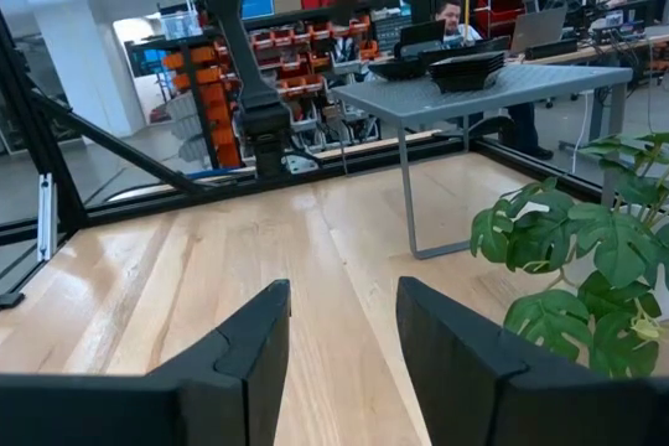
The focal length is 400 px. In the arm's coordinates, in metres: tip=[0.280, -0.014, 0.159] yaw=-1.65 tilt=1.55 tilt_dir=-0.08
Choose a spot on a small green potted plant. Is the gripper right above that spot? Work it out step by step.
Small green potted plant: pixel (617, 249)
Spot straight below the gripper: below the image
Gap right in the image ~ 0.163 m
Gap up in the image ~ 0.111 m
Image right, in the arm's axes = (cos(yaw), sin(yaw)) = (cos(-1.65), sin(-1.65)) = (-0.079, -0.997)
Image up, in the arm's axes = (-sin(yaw), cos(yaw)) = (0.997, -0.079)
Move = gap right * image right + gap up * image up = 0.163 * (-0.079, -0.997) + 0.111 * (0.997, -0.079) = (0.098, -0.171) m
Target = tip + move = (0.280, -0.014) + (0.098, -0.171) = (0.378, -0.185) m
Length of the move = sqrt(0.098**2 + (-0.171)**2) = 0.197 m
Lined up (within 0.02 m)? 0.197 >= 0.02, so no
